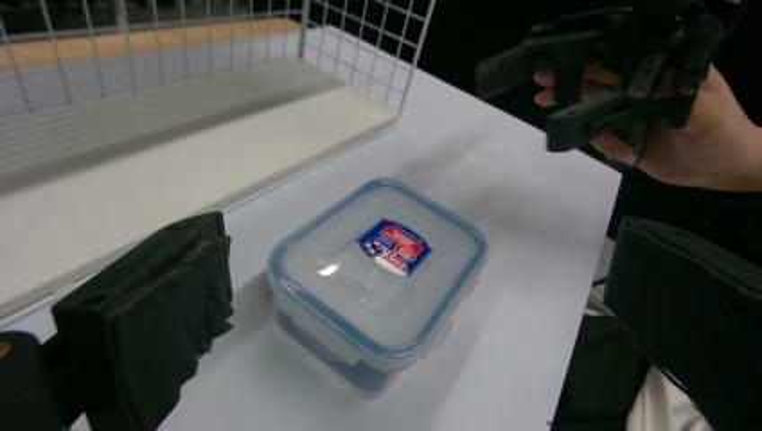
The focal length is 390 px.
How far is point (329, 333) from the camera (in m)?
0.181
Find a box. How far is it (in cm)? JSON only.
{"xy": [371, 272], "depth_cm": 20.7}
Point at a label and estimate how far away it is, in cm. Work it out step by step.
Location: (392, 246)
Opposite edges: (374, 226), (416, 268)
Span in the image = sqrt((416 - 374)**2 + (268 - 226)**2) = 59 px
Physical span ~ 3.6 cm
Depth = focal length * physical span / span in the image = 390 * 3.6 / 59 = 23.8 cm
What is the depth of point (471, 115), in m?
0.521
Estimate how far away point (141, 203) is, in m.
0.250
